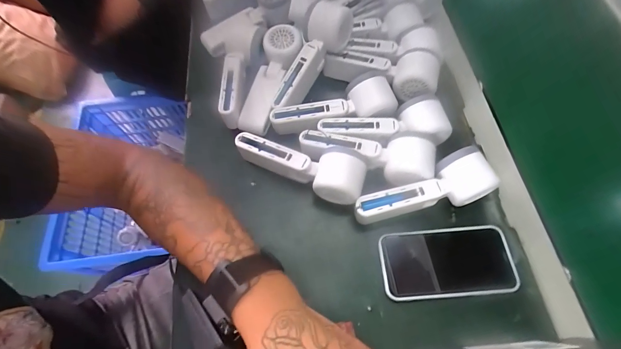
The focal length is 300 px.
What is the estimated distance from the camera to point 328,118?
1.288 feet

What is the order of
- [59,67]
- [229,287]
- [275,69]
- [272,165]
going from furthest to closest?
[59,67]
[275,69]
[272,165]
[229,287]

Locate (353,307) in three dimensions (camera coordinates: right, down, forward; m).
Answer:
(0.048, 0.148, 0.337)

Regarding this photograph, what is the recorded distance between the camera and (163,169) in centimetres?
33.0

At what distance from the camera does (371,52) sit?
0.431 meters

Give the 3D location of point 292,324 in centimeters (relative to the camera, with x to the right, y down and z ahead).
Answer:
(-1.4, 11.7, 23.6)

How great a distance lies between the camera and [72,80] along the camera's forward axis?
1164 millimetres

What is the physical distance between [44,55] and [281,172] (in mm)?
1276

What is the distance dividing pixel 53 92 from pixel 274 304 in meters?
1.369

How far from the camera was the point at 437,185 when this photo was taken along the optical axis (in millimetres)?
348

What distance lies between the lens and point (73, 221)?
29.19 inches

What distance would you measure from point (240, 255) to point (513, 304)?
0.297 metres

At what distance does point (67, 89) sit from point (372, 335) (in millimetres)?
1403

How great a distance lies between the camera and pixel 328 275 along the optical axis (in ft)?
1.140

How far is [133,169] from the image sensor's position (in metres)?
0.316

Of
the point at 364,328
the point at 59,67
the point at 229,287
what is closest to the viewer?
the point at 229,287

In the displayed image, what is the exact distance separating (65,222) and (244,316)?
2.349ft

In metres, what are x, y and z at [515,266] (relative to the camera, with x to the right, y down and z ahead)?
(0.225, 0.102, 0.334)

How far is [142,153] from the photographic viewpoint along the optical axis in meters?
0.335

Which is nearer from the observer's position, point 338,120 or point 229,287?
point 229,287

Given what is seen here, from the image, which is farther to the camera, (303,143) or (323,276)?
(303,143)

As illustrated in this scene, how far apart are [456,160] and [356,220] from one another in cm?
13.6

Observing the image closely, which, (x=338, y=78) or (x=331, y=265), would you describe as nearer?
(x=331, y=265)
